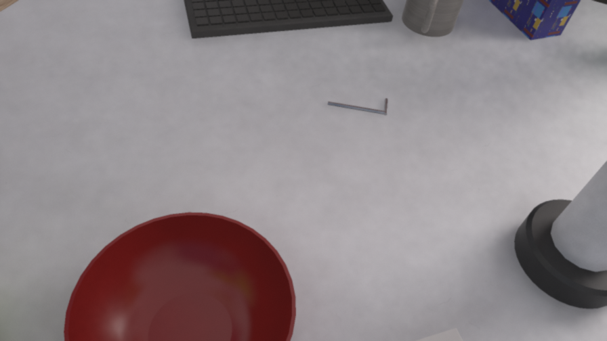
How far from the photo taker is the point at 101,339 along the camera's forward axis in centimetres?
38.3

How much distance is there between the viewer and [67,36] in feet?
2.16

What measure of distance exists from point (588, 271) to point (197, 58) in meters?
0.51

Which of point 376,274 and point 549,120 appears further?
point 549,120

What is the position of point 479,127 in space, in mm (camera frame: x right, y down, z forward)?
(222, -54, 613)

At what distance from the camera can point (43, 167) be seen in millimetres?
515

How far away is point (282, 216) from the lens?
502mm

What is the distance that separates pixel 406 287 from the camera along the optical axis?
1.514 ft

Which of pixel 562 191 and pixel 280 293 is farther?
pixel 562 191

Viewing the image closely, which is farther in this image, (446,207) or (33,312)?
(446,207)

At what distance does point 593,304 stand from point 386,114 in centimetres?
30.1

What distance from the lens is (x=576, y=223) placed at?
1.426 ft

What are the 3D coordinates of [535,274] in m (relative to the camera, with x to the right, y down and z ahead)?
(0.222, 0.099, 0.466)

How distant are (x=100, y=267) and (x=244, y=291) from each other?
12.1cm

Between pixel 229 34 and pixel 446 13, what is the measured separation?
31.2cm

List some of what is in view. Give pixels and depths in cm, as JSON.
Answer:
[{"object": "mug", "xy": [440, 18], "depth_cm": 70.8}, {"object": "hex key", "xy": [362, 108], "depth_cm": 61.1}]

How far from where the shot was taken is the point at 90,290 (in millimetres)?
387

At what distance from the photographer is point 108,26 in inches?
26.74
